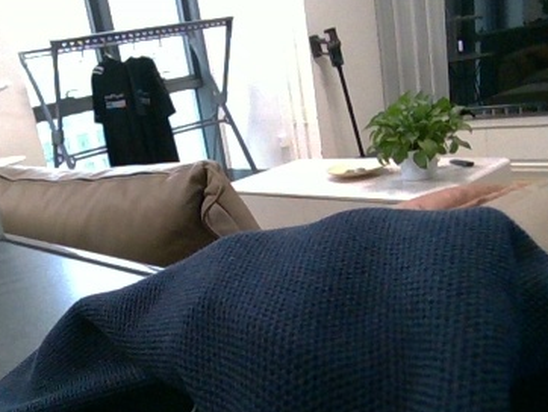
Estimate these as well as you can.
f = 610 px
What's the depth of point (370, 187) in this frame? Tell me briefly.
The distance between the lens and point (370, 187) is 1612 mm.
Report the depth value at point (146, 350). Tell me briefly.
The depth of point (146, 350) is 80 mm.
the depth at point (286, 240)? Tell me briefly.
The camera sees point (286, 240) at a depth of 86 mm.
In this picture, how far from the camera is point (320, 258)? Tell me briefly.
The range from the camera to point (320, 258) is 78 mm.
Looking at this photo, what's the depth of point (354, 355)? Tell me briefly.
The camera sees point (354, 355) at a depth of 66 mm.
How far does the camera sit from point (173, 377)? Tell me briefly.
Along the camera's viewing axis, point (173, 377) is 75 mm out.
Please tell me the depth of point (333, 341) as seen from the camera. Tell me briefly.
The range from the camera to point (333, 341) is 67 mm.
